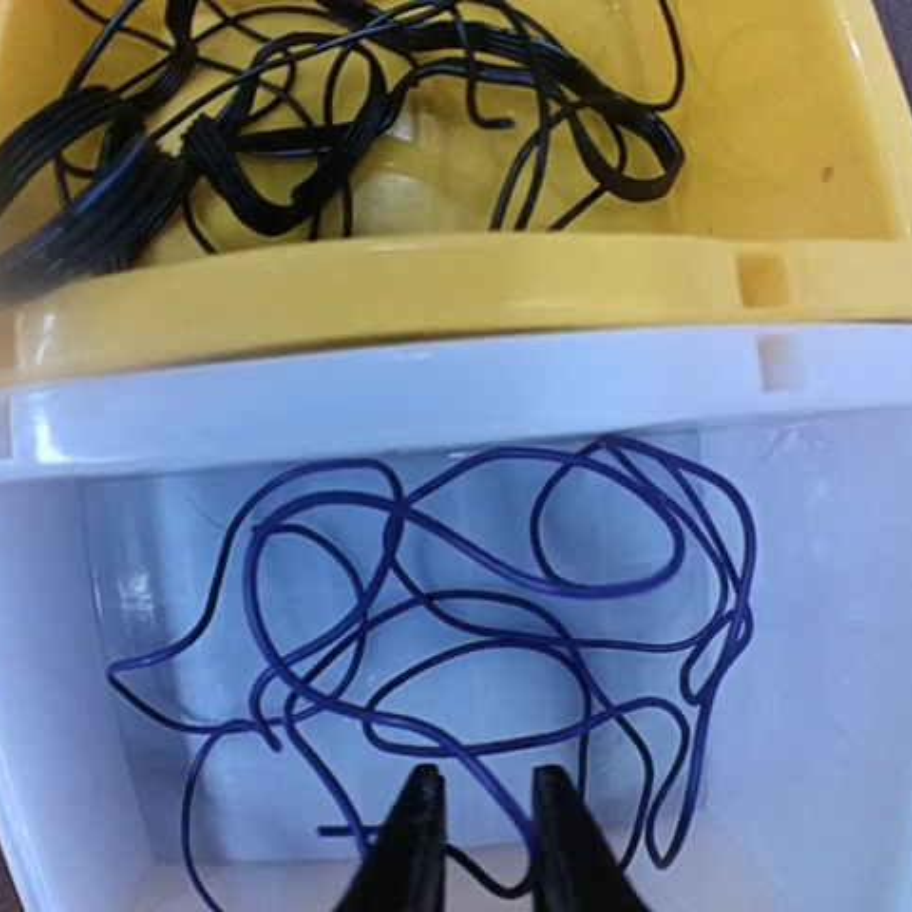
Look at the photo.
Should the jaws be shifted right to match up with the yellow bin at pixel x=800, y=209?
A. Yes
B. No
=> A
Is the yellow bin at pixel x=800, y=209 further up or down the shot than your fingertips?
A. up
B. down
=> A
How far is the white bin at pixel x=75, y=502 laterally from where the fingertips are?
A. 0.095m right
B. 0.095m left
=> B
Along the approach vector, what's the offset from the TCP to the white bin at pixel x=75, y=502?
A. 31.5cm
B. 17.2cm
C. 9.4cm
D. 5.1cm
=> D
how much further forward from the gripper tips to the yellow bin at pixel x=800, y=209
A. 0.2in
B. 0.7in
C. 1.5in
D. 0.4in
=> C
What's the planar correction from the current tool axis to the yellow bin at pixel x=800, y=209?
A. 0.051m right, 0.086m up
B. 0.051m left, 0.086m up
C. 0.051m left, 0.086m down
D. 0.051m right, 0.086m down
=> A
